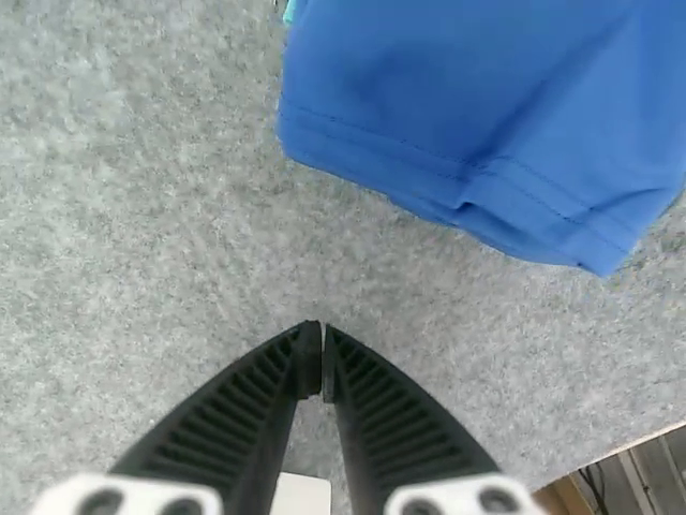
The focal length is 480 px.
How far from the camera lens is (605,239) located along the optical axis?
0.526 feet

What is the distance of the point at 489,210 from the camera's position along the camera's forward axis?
0.531 ft

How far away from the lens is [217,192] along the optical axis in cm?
22.8

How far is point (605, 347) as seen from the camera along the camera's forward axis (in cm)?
25.1

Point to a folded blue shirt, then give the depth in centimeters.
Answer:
[482,118], 16.1 centimeters

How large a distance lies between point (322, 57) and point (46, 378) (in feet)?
0.73

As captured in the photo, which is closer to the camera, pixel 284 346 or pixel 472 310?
pixel 284 346

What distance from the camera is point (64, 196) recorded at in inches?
9.00

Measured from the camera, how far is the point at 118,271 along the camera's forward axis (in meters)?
0.24

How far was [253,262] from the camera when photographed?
238 mm

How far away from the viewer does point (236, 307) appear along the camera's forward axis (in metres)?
0.24

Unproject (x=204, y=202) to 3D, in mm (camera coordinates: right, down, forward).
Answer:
(-70, -27, 229)

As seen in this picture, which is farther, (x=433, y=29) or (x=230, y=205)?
(x=230, y=205)

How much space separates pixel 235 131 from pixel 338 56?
0.08 meters

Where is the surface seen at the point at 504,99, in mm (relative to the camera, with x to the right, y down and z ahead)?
(49, -52, 158)

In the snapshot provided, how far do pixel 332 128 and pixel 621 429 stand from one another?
0.23 meters

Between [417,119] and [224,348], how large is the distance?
6.12 inches
